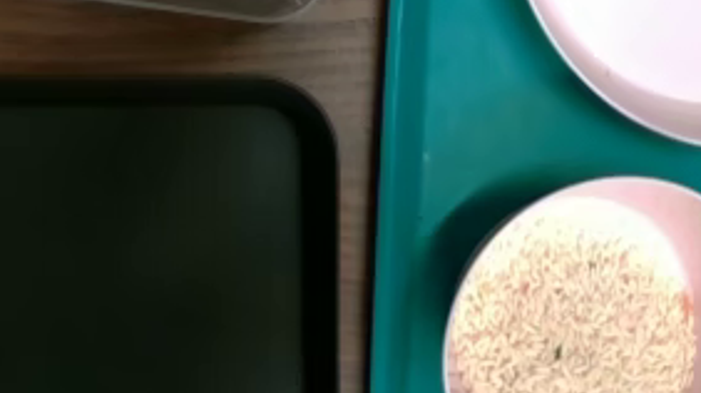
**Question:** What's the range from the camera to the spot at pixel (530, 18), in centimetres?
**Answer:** 29.7

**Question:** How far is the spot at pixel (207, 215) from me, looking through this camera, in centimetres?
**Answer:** 29.5

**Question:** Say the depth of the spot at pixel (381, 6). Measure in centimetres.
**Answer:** 29.2

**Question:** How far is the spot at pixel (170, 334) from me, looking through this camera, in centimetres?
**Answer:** 29.9

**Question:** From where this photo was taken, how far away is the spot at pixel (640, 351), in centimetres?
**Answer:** 29.9

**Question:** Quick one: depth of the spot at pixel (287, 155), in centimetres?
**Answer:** 29.5

